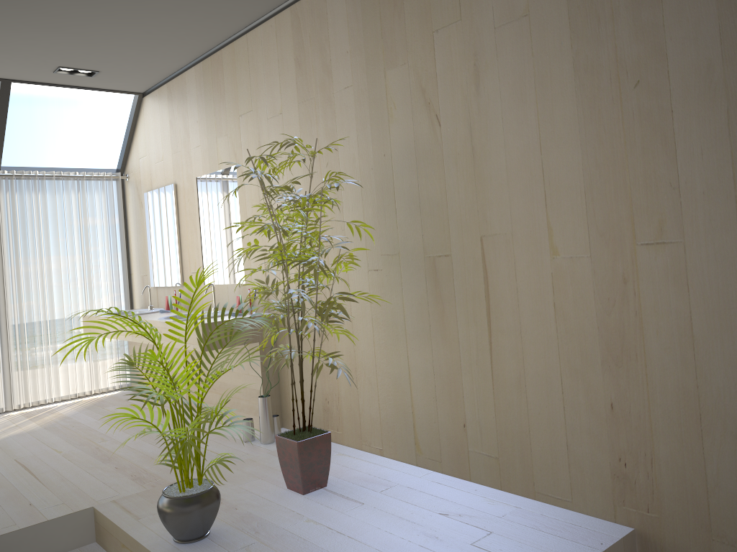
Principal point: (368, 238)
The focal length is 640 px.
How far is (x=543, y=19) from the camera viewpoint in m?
2.64

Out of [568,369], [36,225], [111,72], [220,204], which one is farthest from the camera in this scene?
[36,225]

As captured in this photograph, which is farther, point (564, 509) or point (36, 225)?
point (36, 225)

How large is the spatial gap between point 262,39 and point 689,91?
9.43ft

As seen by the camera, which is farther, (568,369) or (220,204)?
(220,204)

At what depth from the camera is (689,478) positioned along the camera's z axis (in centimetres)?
227

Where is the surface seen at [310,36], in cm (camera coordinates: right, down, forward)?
(-35, -122, 386)

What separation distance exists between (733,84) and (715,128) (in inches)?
5.9

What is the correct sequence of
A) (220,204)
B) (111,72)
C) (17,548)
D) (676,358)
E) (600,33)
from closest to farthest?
1. (676,358)
2. (600,33)
3. (17,548)
4. (220,204)
5. (111,72)

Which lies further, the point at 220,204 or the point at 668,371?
the point at 220,204

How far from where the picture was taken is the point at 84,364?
19.3 ft

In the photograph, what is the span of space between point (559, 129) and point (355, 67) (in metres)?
1.38

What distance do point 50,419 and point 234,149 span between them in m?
2.68

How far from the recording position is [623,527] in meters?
2.45

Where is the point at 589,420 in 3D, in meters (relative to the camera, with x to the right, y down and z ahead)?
(0.89, 0.73, 2.56)

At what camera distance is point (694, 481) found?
226 cm

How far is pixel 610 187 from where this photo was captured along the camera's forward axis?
8.03 feet

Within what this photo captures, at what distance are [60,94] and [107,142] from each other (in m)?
1.51

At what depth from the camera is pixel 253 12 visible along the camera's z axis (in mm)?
4150

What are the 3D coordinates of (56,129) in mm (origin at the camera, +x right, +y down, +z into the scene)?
(-7378, -2559, 15065)

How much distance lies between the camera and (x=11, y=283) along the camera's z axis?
5.51 metres

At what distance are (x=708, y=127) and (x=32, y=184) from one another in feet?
17.8

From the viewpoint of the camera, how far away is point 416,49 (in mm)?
3195
